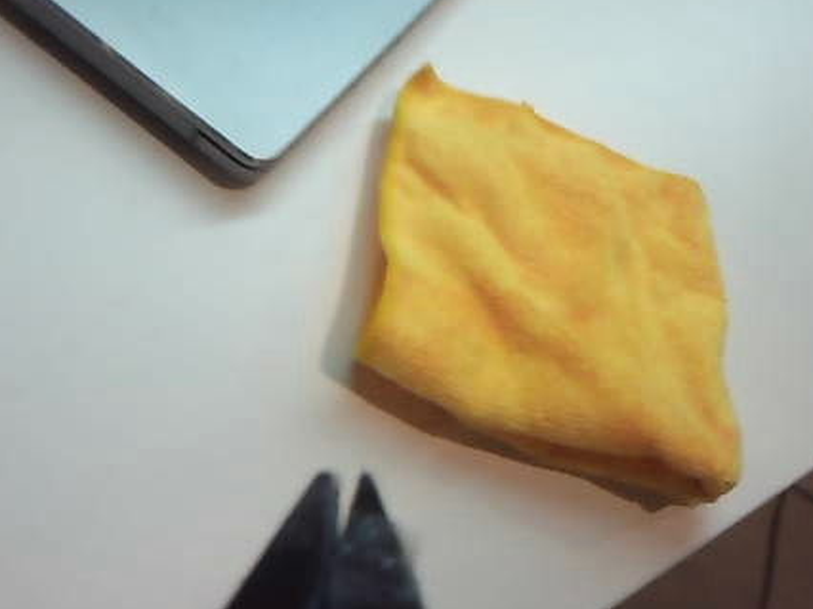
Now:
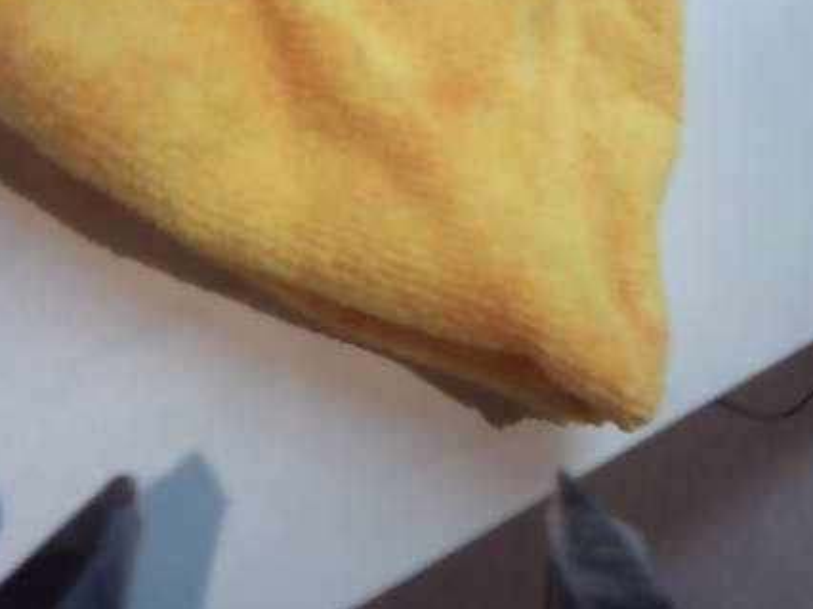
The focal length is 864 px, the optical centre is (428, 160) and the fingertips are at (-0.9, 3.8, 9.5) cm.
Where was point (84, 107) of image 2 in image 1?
[422, 361]
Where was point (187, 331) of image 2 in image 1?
[474, 472]
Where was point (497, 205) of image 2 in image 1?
[620, 373]
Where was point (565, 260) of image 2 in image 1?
[667, 398]
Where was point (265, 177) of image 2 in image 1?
[501, 380]
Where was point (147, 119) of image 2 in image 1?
[447, 360]
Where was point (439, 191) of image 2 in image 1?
[588, 371]
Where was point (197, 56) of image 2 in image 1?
[456, 324]
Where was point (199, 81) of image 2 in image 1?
[461, 337]
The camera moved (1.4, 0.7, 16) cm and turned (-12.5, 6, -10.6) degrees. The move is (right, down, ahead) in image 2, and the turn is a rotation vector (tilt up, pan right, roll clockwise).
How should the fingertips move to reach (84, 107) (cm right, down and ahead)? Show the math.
In image 1: (422, 361)
Lens distortion: small
With the camera's turn undone = (422, 361) rotated by (12.5, -6, 10.6) degrees = (314, 158)
Disparity in x = 314 − 84 = 230 px
Pixels from centre = 314 − 428 = -114 px
Depth = (focal length × move right − pixels from centre × move ahead) / disparity = (864 × 1.4 − (-114) × 16) / 230 = (1209.6 − (-1824)) / 230 = 3033.6 / 230 = 13.2 cm
Right of the camera = (x − centre x) × depth / focal length = (84 − 428) × 13.2 / 864 = -5.3 cm
Down from the camera = (y − centre y) × depth / focal length = (107 − 160) × 13.2 / 864 = -0.8 cm
From the fingertips = (right, down, depth) − fingertips = (-5.3, -0.8, 13.2) − (-0.9, 3.8, 9.5) = (-4.4, -4.6, 3.7) cm
Between the fingers? no
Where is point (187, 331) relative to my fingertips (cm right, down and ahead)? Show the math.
In image 1: (474, 472)
Lens distortion: small
With the camera's turn undone = (474, 472) rotated by (12.5, -6, 10.6) degrees = (345, 268)
Disparity in x = 345 − 187 = 158 px
Pixels from centre = 345 − 428 = -83 px
Depth = (focal length × move right − pixels from centre × move ahead) / disparity = (864 × 1.4 − (-83) × 16) / 158 = (1209.6 − (-1328)) / 158 = 2537.6 / 158 = 16.1 cm
Right of the camera = (x − centre x) × depth / focal length = (187 − 428) × 16.1 / 864 = -4.5 cm
Down from the camera = (y − centre y) × depth / focal length = (331 − 160) × 16.1 / 864 = 3.2 cm
From the fingertips = (right, down, depth) − fingertips = (-4.5, 3.2, 16.1) − (-0.9, 3.8, 9.5) = (-3.6, -0.6, 6.6) cm
Between the fingers? no
